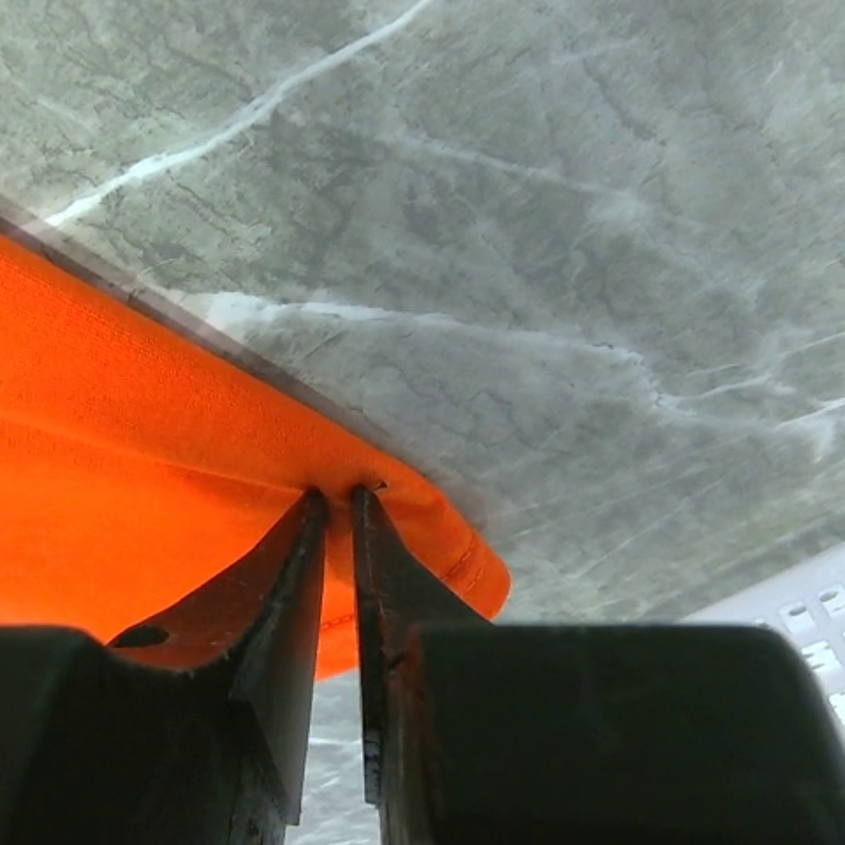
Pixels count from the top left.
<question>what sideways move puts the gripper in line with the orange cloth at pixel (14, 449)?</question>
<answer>5.6 cm to the left.</answer>
